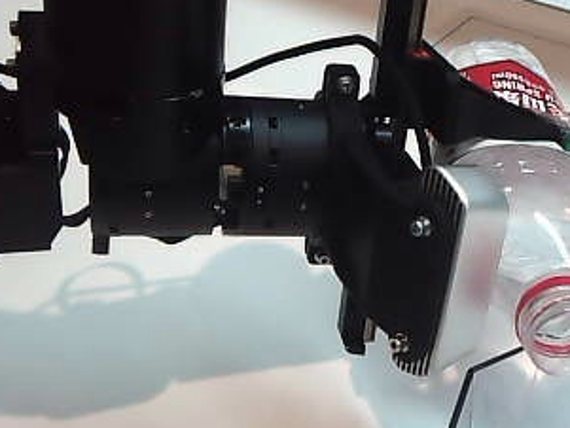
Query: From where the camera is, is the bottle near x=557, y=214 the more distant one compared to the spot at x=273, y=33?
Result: No.
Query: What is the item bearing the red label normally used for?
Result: Holding a drink
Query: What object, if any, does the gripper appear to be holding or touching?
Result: A clear plastic bottle
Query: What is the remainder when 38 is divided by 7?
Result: The remainder is 3.
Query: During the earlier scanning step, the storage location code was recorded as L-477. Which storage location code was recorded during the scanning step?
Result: The recorded storage location code was L-477.
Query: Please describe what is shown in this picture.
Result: A black robotic arm with a silver-edged attachment is positioned beside a clear plastic bottle with a red label, above a pale surface on which a shadow is cast.
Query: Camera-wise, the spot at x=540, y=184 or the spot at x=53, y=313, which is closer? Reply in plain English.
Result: Between the spot at x=540, y=184 and the spot at x=53, y=313, the lens is nearest to the spot at x=540, y=184.
